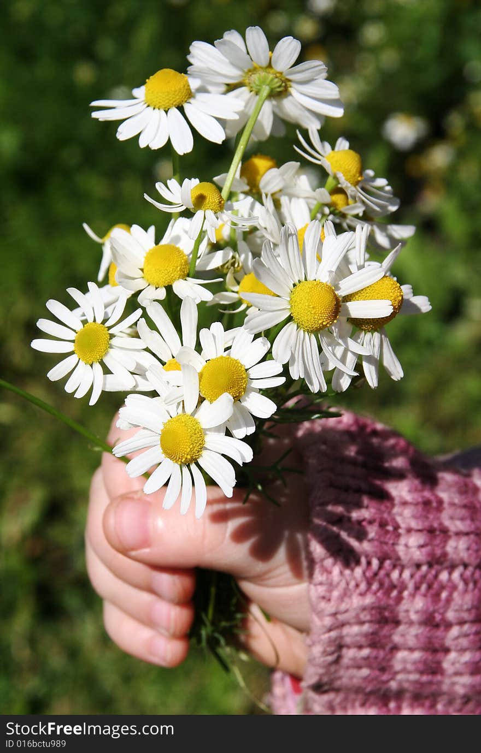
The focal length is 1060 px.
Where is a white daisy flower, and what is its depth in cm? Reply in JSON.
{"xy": [310, 300], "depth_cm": 24.6}
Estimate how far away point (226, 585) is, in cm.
35.5
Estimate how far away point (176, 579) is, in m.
0.336
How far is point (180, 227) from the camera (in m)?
0.273
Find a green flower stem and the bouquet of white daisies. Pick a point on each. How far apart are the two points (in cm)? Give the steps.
Green flower stem: pixel (245, 140), depth ≈ 26.7 cm
Bouquet of white daisies: pixel (235, 275), depth ≈ 27.6 cm
Offset across the image ≈ 3.3 cm
Depth offset = 27.6 - 26.7 = 0.9 cm
Straight-line distance = sqrt(offset across the image^2 + depth offset^2) = sqrt(3.3^2 + 0.9^2) = 3.4 cm
